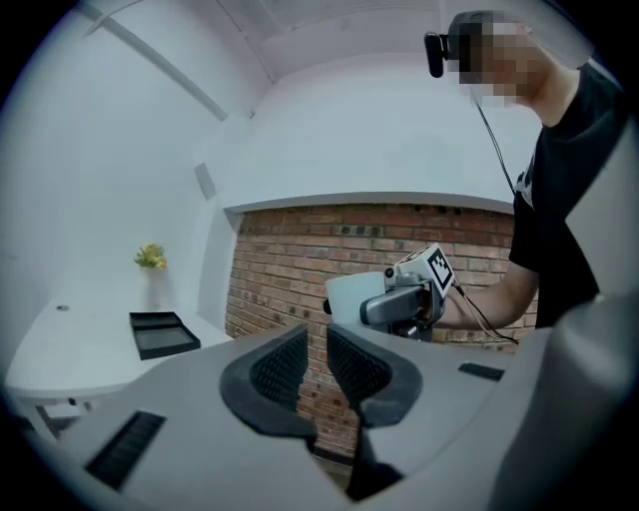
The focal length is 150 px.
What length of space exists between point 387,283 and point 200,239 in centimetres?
101.0

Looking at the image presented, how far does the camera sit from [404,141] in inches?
20.10

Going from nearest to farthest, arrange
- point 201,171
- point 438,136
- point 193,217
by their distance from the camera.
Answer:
point 438,136, point 201,171, point 193,217

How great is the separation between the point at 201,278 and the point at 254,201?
536mm

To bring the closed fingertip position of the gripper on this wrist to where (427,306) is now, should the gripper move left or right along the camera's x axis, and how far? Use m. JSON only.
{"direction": "right", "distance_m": 0.133}

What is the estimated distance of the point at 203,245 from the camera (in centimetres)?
75.2

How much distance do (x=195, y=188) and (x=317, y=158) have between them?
2.561ft

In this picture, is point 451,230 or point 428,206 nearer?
point 451,230

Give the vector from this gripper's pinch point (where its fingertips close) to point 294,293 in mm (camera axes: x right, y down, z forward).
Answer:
(-135, 139, 601)

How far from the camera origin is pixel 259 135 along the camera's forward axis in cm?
86.5

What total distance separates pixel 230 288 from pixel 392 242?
3.162 feet

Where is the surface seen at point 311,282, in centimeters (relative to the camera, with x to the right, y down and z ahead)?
(-4.2, 13.4, 68.9)

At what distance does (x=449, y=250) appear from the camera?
49.7 cm

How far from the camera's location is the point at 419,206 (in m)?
0.566

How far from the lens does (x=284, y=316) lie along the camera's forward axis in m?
0.709

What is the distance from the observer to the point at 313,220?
0.743 meters

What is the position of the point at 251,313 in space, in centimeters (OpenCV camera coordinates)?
(-39.5, 34.2, 78.4)

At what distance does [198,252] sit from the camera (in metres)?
0.761

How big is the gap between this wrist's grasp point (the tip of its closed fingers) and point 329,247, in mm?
584

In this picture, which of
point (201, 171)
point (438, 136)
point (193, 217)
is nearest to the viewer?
point (438, 136)

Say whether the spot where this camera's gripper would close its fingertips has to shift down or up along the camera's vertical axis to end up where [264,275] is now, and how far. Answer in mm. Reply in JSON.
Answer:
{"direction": "down", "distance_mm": 66}

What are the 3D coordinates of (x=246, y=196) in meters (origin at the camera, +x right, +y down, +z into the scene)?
(-0.414, -0.326, 0.761)

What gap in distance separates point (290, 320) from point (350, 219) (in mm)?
568

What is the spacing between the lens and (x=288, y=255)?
2.489 ft

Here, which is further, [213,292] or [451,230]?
[213,292]

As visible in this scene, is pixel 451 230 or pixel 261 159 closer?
pixel 451 230

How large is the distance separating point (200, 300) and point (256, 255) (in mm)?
433
